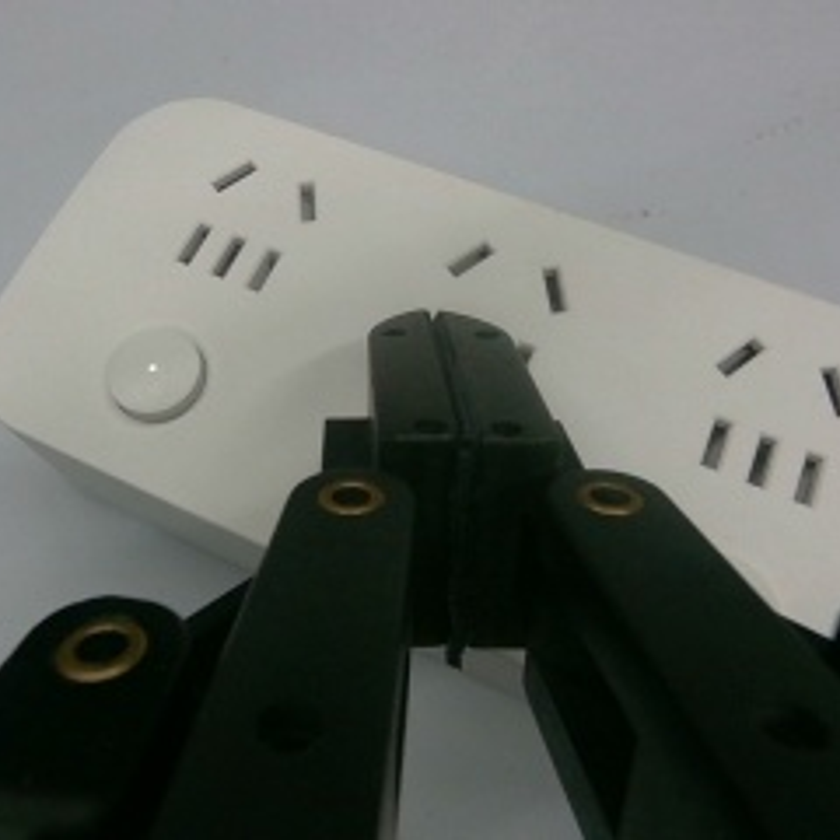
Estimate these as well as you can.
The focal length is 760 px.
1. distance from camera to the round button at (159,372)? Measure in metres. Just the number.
0.117
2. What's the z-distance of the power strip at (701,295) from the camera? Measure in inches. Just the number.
4.7
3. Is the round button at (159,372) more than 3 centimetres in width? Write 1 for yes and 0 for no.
0
